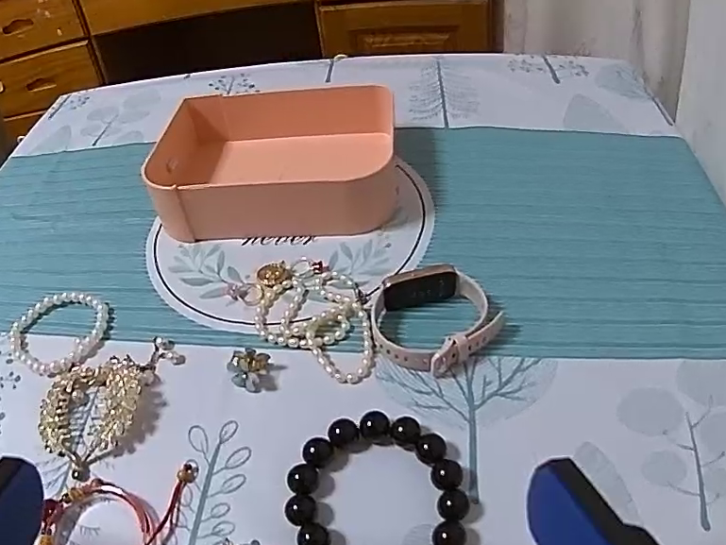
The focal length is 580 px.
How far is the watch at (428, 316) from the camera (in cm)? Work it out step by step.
Physical size ≈ 6.3 cm
Opposite edges: (394, 274), (465, 362)
Size in the image = √((465 − 394)² + (362 − 274)²) = 113 px
Distance = focal length × physical size / size in the image = 580 × 6.3 / 113 = 32.3 cm
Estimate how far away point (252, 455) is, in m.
0.29
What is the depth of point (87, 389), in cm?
33.5
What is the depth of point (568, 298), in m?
0.32
